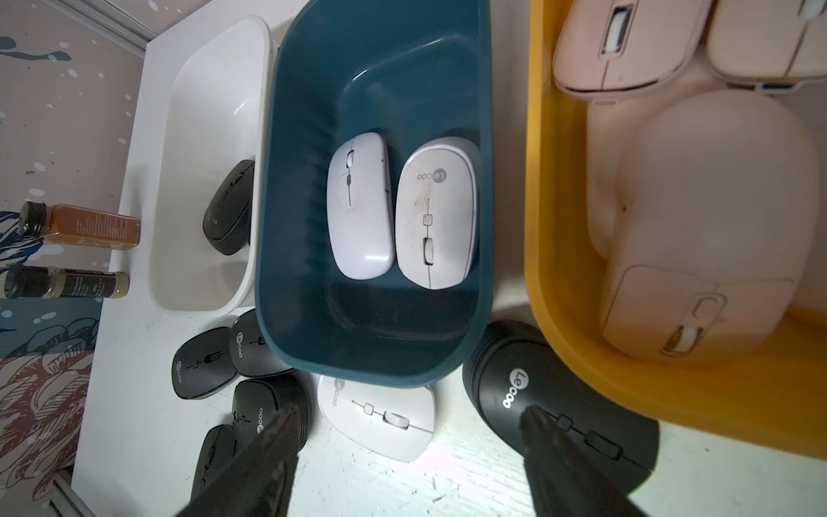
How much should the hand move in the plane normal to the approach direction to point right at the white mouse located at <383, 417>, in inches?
0.7 in left; 3.4 in down
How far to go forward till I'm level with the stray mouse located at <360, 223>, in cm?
around 14.2 cm
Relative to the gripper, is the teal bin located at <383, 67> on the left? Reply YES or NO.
YES
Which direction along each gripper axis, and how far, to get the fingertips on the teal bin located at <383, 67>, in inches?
1.0 in left; 4.4 in up; 9.0 in forward
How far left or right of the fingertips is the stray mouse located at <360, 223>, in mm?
39 mm left
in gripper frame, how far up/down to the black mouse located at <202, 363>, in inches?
5.2 in down
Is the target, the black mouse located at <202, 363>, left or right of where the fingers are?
left
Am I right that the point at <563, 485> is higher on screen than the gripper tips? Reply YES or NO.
NO
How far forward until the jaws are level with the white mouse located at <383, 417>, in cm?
around 6.4 cm
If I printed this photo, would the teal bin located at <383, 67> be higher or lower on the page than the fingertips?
higher
